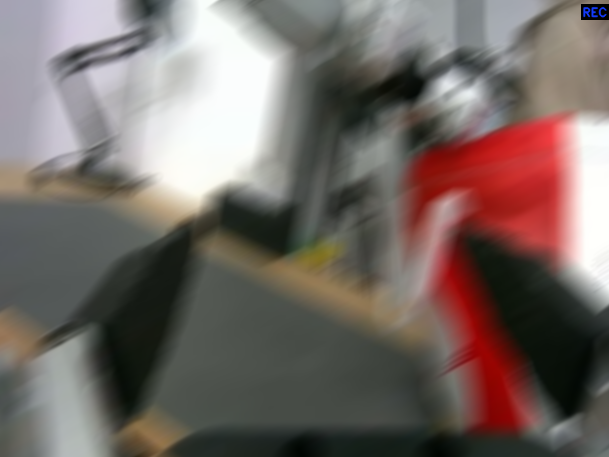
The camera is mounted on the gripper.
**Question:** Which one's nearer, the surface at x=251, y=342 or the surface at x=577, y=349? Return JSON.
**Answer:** {"estimate": "surface at x=577, y=349"}

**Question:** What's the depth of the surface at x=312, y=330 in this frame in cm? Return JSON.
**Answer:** {"estimate_cm": 51.0}

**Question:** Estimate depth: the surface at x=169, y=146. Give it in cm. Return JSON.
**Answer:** {"estimate_cm": 107.1}

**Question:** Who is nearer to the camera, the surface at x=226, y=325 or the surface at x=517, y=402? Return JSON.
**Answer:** {"estimate": "surface at x=517, y=402"}

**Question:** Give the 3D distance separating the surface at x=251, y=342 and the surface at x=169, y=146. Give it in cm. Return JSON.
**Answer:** {"estimate_cm": 83.0}

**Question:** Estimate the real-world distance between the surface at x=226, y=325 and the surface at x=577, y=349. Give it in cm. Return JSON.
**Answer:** {"estimate_cm": 41.4}

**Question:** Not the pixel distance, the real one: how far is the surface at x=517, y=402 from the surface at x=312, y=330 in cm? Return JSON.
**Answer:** {"estimate_cm": 29.3}

